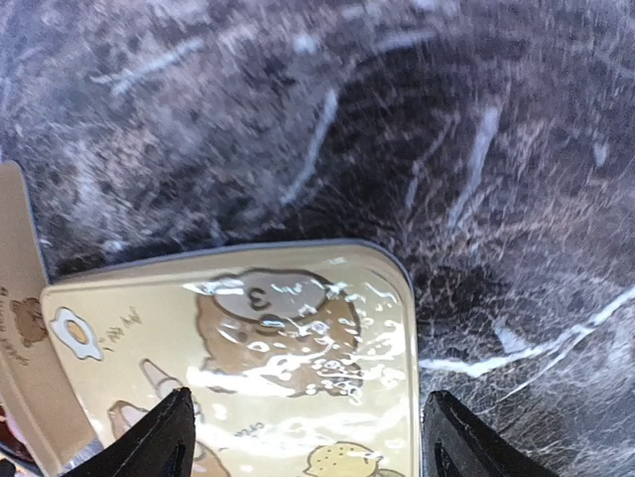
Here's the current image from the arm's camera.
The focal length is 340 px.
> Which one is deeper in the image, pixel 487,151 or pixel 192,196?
The farther one is pixel 192,196.
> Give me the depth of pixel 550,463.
113 millimetres, roughly.
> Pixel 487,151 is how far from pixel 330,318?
Around 74 millimetres.
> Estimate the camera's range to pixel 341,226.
112 millimetres.
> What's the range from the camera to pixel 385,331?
Roughly 105 millimetres from the viewpoint.
